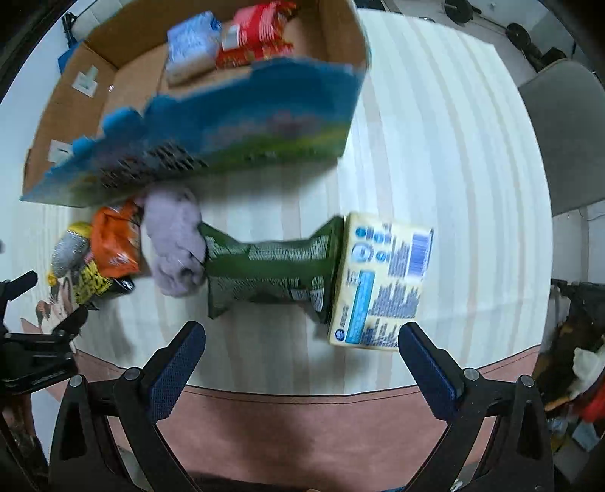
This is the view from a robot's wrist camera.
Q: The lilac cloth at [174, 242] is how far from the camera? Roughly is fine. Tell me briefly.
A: It's 6 inches away.
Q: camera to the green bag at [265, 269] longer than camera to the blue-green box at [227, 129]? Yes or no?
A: Yes
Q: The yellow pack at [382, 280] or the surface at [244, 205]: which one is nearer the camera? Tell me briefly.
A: That's the yellow pack at [382, 280].
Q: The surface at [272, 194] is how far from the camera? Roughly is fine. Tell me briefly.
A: That's 8 inches.
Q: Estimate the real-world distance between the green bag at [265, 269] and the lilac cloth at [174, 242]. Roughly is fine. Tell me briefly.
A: Looks like 3 inches.
